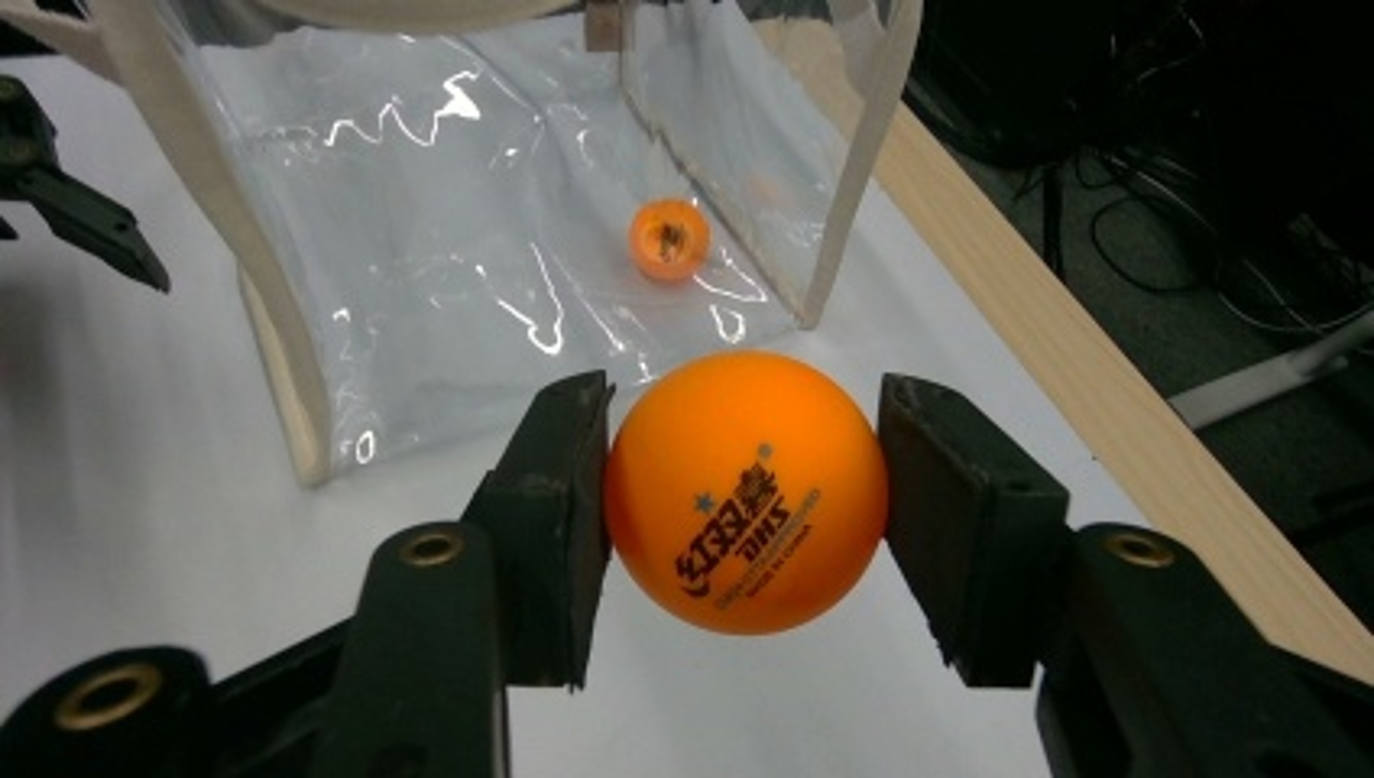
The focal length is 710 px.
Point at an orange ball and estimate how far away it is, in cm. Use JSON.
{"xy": [746, 471], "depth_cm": 8.5}
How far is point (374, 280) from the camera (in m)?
0.328
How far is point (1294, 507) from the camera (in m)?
1.181
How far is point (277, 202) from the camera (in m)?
0.340
